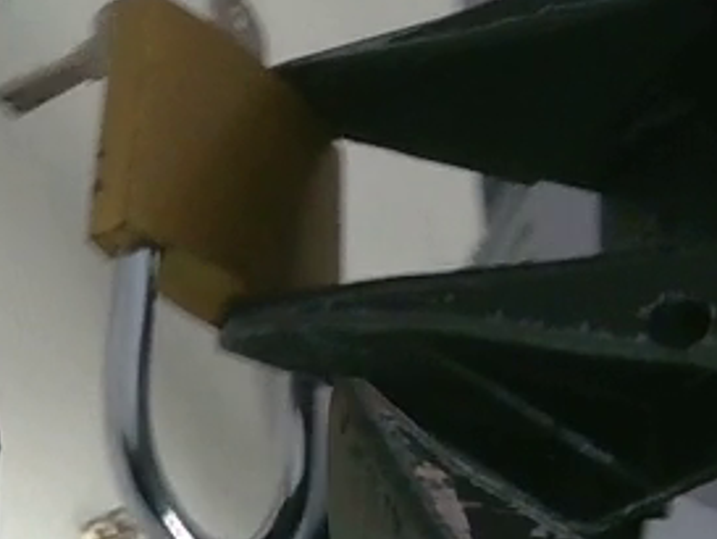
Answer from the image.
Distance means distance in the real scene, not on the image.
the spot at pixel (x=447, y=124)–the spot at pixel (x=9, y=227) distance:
0.16m
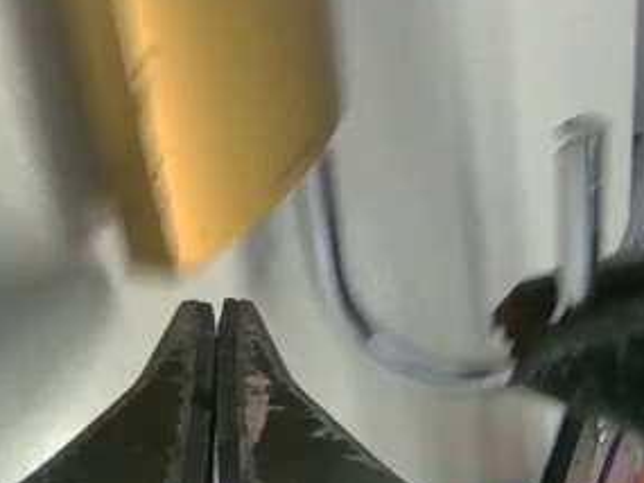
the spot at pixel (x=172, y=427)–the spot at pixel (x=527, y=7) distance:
0.29m
